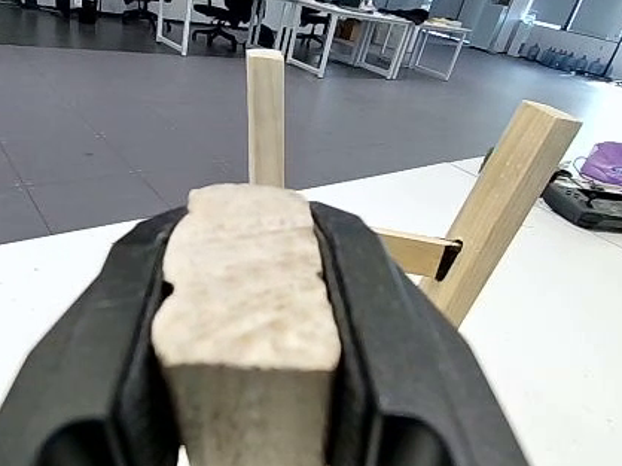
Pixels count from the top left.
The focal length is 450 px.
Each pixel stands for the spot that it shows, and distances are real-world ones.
Distance from the spot at pixel (338, 308) to the spot at pixel (296, 264)? No need to be exact. Tell me briefly.
About 0.01 metres, straight-line.

What is the depth value of the spot at pixel (576, 233)? No need to be exact. Tell me briefly.
About 0.73 metres from the camera.

What's the camera depth reading for the spot at pixel (267, 289)? No need to be exact. Tell me briefly.
0.06 metres or so.

is the camera less than 0.086 metres away from the spot at pixel (69, 311)
Return a boolean.
true

